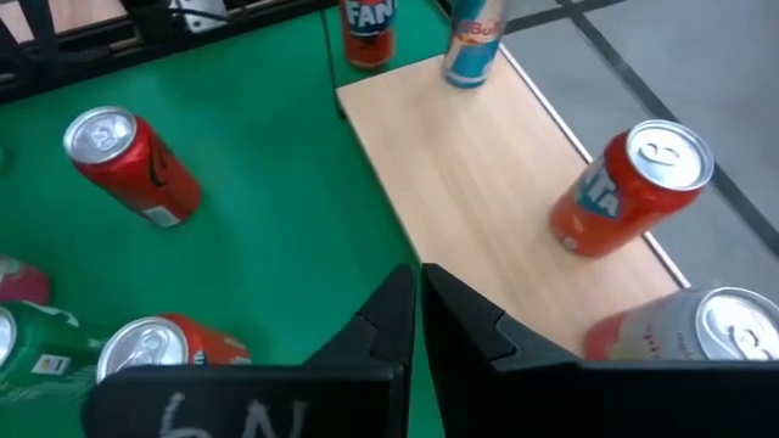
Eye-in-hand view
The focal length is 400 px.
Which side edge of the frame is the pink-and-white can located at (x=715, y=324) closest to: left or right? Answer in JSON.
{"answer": "right"}
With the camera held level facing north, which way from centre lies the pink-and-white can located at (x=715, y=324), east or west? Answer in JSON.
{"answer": "east"}
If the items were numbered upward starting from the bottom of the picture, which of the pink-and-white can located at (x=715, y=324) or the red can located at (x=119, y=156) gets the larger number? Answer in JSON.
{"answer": "the red can"}
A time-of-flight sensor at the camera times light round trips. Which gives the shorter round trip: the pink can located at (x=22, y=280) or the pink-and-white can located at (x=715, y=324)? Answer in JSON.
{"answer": "the pink-and-white can"}
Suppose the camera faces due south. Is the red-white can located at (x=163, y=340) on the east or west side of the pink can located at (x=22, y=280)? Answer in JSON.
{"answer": "west"}
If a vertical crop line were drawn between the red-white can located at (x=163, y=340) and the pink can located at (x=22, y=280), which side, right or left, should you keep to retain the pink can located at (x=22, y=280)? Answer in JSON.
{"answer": "left"}
